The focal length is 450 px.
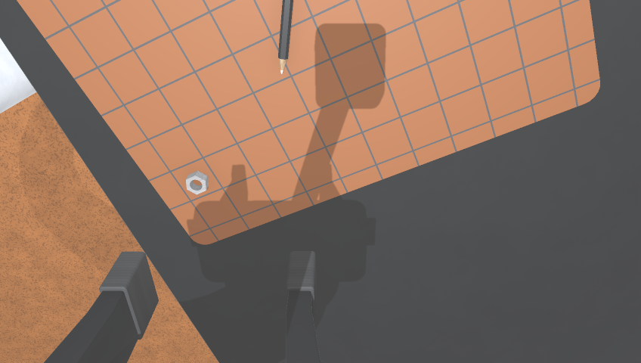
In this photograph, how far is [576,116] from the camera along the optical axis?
0.417 meters

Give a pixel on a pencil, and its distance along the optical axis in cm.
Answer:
(285, 32), 37.1 cm

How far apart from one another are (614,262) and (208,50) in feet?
1.610

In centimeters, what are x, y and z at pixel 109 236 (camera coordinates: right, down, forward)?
(-73.0, 19.0, 154.7)

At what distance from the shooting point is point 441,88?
0.403 m

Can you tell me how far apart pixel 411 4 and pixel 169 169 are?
27.3 cm

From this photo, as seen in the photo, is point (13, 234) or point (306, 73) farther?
point (13, 234)

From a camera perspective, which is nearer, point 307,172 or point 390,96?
point 390,96

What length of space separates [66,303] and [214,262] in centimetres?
151.9

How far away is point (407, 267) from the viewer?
1.668 feet

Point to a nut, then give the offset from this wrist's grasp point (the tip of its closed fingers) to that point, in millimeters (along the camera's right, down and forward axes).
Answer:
[195, 187], offset (-89, -30, 281)

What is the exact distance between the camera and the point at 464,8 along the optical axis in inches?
14.54

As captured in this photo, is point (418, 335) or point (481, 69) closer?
point (481, 69)

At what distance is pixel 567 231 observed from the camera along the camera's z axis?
1.586ft

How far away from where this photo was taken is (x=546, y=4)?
36.8 cm

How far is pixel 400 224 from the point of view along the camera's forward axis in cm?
47.8

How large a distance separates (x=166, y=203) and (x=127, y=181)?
0.044 meters

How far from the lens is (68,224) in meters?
1.522

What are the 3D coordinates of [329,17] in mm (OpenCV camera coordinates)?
(8, -137, 373)
